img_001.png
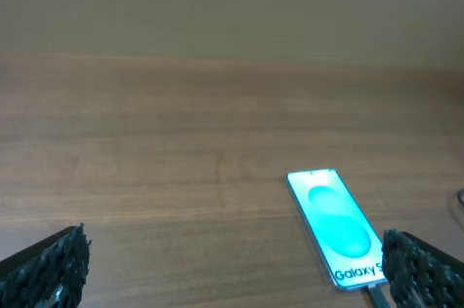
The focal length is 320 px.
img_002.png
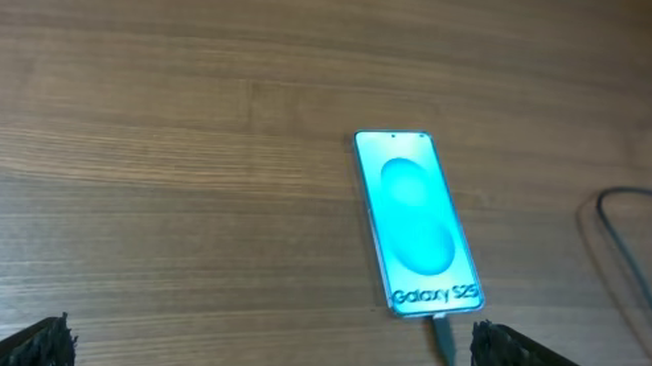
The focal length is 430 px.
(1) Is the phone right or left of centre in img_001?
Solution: right
